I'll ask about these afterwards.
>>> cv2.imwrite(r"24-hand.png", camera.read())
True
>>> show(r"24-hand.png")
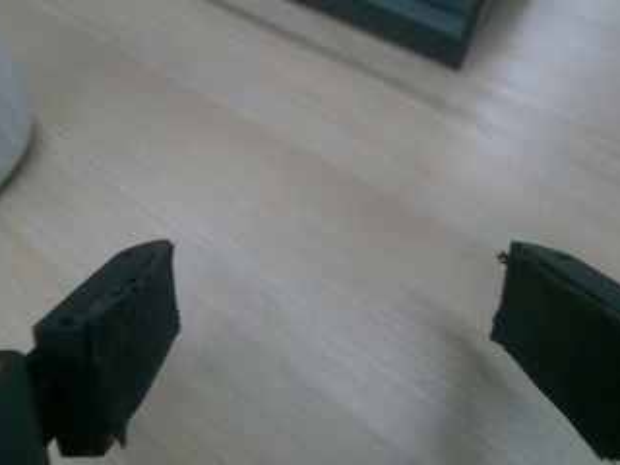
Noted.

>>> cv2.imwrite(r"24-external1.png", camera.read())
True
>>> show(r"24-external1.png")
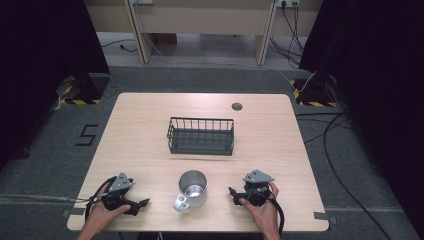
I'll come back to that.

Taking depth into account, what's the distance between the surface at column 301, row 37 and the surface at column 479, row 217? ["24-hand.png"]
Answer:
11.1 centimeters.
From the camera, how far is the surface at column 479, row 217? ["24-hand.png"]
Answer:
13.5 centimeters.
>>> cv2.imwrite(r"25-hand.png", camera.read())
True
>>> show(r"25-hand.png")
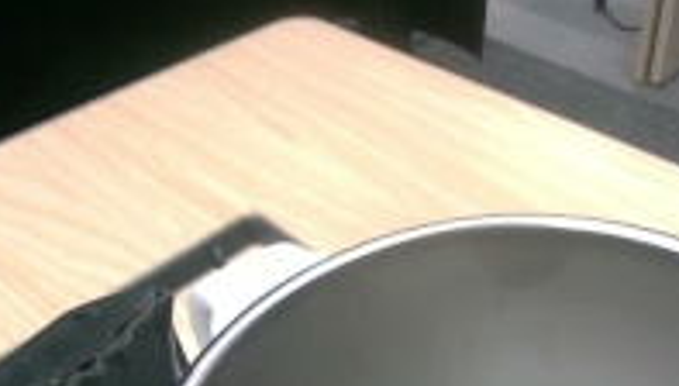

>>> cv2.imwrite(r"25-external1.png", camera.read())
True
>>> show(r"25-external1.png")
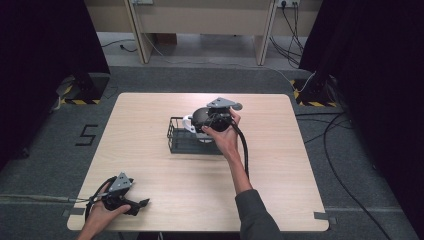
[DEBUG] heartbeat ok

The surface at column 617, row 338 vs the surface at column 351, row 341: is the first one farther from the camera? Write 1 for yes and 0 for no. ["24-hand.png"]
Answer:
0
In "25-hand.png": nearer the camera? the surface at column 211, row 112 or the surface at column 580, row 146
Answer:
The surface at column 580, row 146.
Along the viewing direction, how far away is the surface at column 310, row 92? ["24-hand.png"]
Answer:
16.5 centimeters.
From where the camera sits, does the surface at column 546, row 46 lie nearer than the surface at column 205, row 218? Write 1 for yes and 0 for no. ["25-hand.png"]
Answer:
0
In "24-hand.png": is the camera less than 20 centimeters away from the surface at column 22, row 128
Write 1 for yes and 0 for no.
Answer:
1
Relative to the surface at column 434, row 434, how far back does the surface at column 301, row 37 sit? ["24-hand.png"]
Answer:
8.4 centimeters.
